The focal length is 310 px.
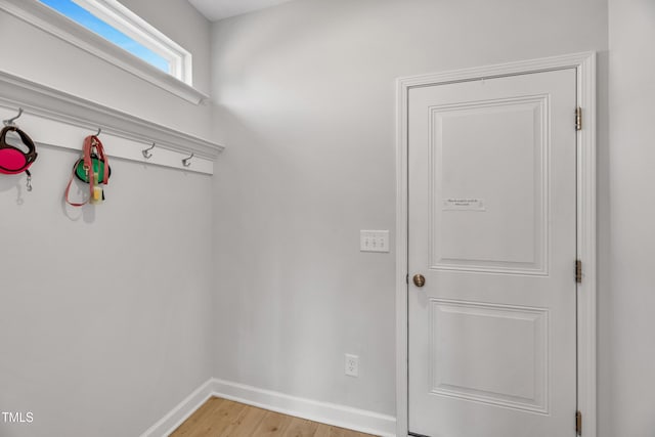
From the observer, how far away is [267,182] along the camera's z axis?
2031mm

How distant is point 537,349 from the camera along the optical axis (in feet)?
5.10

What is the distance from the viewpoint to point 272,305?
2027 mm

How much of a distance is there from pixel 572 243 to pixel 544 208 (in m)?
0.20

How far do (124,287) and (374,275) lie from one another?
131 centimetres

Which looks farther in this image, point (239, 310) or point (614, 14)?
point (239, 310)

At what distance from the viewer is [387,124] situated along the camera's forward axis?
1775 mm

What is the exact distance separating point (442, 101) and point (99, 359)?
6.94ft

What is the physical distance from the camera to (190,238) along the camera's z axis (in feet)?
6.53

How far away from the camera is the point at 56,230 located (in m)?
1.27

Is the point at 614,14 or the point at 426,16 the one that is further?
the point at 426,16

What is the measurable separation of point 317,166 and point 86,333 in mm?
1408

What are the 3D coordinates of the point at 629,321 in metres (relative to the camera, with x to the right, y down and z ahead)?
(1.22, 0.42, 1.26)

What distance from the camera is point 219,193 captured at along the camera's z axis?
7.07 feet

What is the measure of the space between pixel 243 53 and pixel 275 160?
773mm

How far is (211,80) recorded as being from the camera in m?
2.19

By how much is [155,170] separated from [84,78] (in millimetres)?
507

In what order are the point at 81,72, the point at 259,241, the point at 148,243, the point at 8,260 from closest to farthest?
the point at 8,260
the point at 81,72
the point at 148,243
the point at 259,241

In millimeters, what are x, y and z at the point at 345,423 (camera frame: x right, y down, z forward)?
(106, 1216, 1856)

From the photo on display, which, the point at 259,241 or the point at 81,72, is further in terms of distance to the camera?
the point at 259,241

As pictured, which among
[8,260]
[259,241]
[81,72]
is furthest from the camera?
[259,241]

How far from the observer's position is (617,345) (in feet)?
4.50

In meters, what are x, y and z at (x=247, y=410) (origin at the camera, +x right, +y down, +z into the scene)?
(-0.51, 1.23, 2.00)
